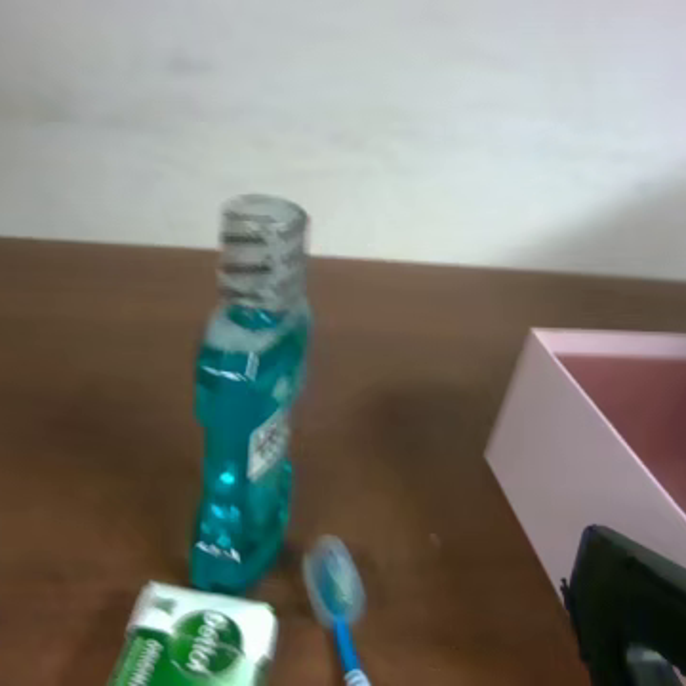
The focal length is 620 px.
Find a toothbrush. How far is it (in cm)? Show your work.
Location: (328, 570)
Edges: (318, 620), (363, 605)
Apparent size = sqrt((363 - 318)^2 + (620 - 605)^2) = 47 px
Physical size: about 2.1 cm
Distance from the camera = focal length * physical size / apparent size = 620 * 2.1 / 47 = 27.7 cm
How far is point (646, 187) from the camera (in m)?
0.612
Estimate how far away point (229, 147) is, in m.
0.575
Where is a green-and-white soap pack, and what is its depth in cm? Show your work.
Location: (202, 635)
Edges: (128, 634), (275, 634)
Apparent size = 275 - 128 = 147 px
Physical size: about 5.6 cm
Distance from the camera = focal length * physical size / apparent size = 620 * 5.6 / 147 = 23.6 cm
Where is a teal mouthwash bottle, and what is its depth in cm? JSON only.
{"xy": [258, 336], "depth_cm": 22.4}
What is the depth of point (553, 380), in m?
0.313
